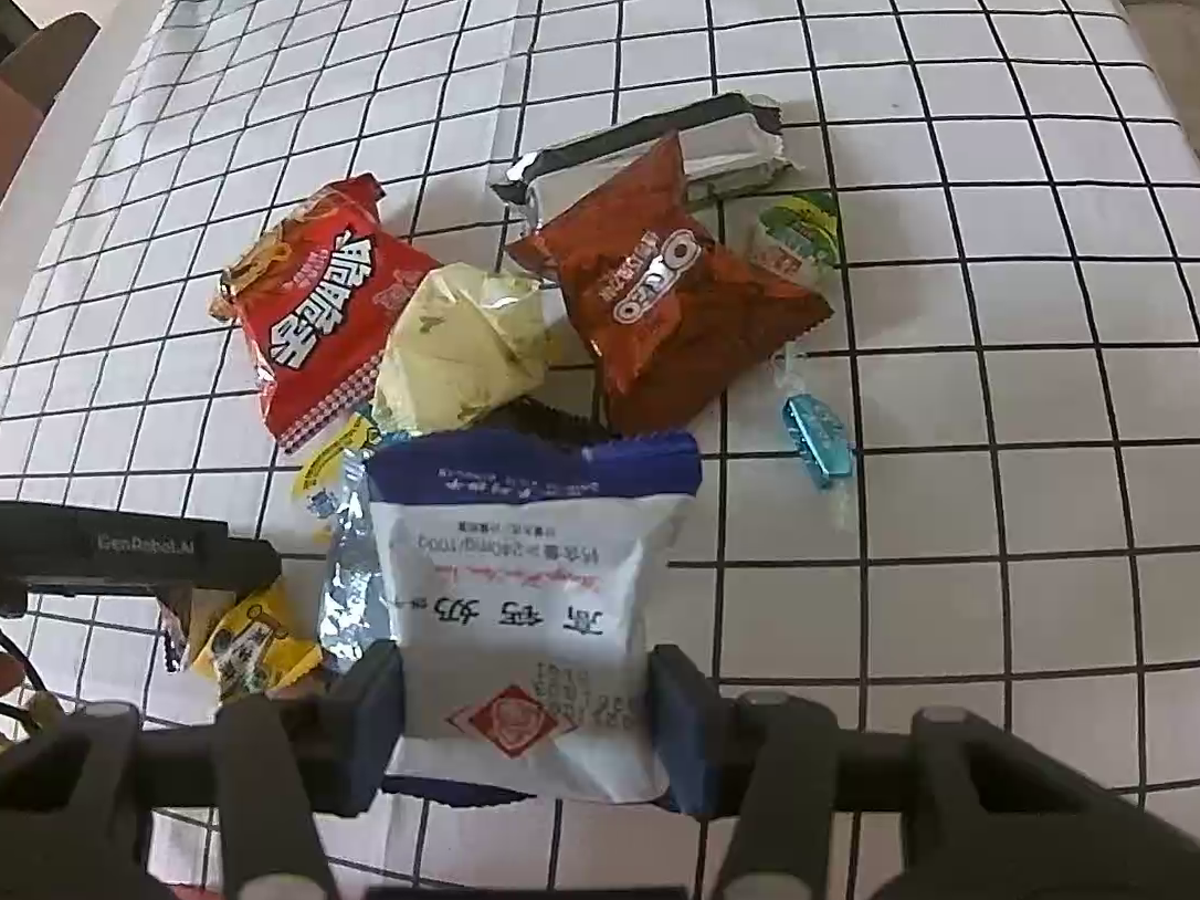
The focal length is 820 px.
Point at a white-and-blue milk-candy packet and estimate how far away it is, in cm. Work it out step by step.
Position in the image: (524, 552)
Edges: (530, 793), (534, 438)
Size in the image = sqrt((534 - 530)**2 + (793 - 438)**2) = 355 px
Actual size ~ 6.1 cm
Depth = focal length * actual size / size in the image = 820 * 6.1 / 355 = 14.1 cm
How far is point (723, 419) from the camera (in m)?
0.28
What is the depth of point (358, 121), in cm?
42.0
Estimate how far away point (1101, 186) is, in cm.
26.3
